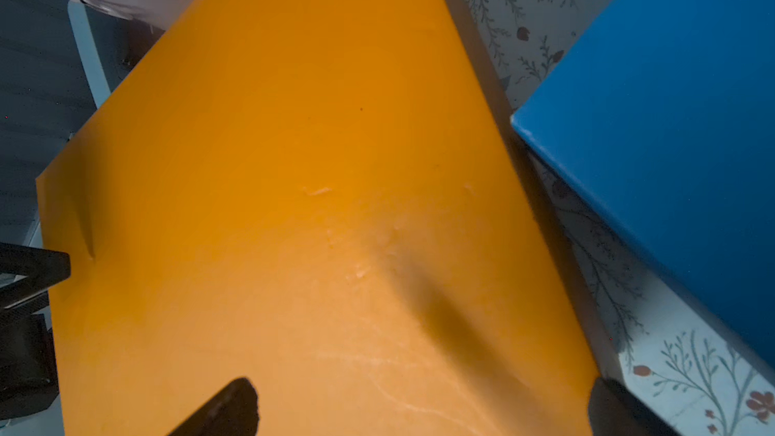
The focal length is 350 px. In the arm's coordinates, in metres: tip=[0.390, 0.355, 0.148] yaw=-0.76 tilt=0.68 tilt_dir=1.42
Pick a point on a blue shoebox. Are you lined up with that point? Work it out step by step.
Blue shoebox: pixel (752, 139)
Where the gripper would land, going straight down: (459, 370)
Gap right in the picture ≈ 0.077 m
Gap up in the picture ≈ 0.064 m
Picture right, in the arm's axes = (cos(yaw), sin(yaw)) = (cos(-0.76), sin(-0.76)) = (0.725, -0.689)
Picture up, in the arm's axes = (-sin(yaw), cos(yaw)) = (0.689, 0.725)
Move = gap right * picture right + gap up * picture up = 0.077 * (0.725, -0.689) + 0.064 * (0.689, 0.725) = (0.100, -0.007) m
New position = tip + move = (0.390, 0.355) + (0.100, -0.007) = (0.490, 0.348) m
Length of the move = sqrt(0.100^2 + (-0.007)^2) = 0.100 m
Lined up (within 0.02 m)? 0.100 >= 0.02, so no
